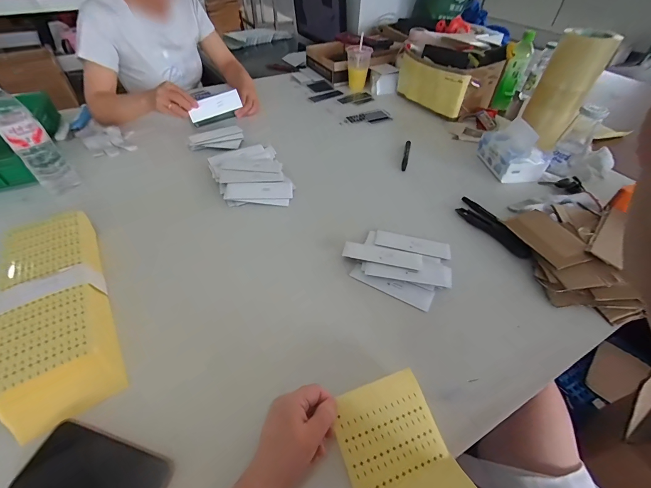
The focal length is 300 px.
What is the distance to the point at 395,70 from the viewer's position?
1.02 metres

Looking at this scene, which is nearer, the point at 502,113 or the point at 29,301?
the point at 29,301

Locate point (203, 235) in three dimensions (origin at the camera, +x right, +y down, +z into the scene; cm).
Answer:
(-29.4, -2.1, 73.0)

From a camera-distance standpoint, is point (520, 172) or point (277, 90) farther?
point (277, 90)

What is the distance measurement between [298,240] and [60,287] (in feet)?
1.47

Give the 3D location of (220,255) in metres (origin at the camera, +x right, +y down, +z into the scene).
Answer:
(-0.256, 0.028, 0.739)

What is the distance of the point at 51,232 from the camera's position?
1.622 feet

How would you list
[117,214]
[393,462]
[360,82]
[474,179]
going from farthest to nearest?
[360,82]
[474,179]
[117,214]
[393,462]

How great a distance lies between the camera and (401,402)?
363 millimetres

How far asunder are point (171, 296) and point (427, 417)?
576 mm

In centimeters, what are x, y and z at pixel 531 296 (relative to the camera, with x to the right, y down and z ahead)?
(33.9, 8.6, 50.0)

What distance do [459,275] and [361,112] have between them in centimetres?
62.5

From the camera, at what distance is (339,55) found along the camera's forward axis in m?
1.06

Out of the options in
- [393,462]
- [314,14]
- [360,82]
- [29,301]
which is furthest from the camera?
[314,14]

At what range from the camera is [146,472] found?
12.82 inches

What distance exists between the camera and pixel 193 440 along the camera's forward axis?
36.1cm

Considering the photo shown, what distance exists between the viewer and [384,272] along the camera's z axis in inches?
20.04

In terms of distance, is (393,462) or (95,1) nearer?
(393,462)

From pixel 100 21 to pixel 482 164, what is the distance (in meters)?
1.03

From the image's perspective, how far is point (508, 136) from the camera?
71.9cm

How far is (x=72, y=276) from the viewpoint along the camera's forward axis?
44.7 centimetres

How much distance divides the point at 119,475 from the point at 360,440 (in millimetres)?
259

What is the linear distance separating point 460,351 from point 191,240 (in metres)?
0.61
